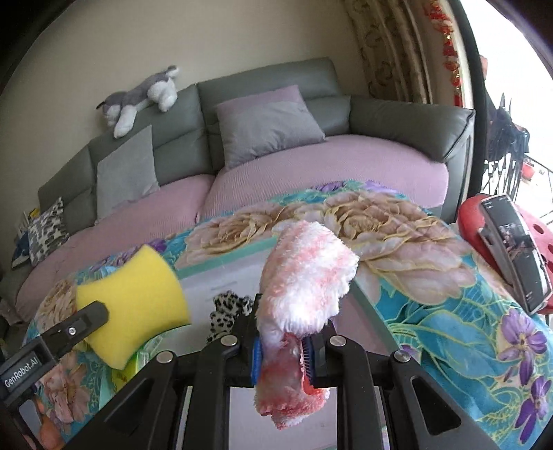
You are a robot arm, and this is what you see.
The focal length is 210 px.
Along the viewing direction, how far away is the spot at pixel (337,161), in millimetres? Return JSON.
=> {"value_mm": 546}
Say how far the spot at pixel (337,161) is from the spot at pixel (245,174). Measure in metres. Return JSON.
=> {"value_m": 0.280}
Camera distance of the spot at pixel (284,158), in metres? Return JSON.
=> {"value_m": 0.662}
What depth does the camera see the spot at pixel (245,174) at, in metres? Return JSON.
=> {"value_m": 0.628}
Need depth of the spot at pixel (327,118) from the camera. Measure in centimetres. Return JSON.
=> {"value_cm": 90.1}
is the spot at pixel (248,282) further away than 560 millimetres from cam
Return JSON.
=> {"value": false}
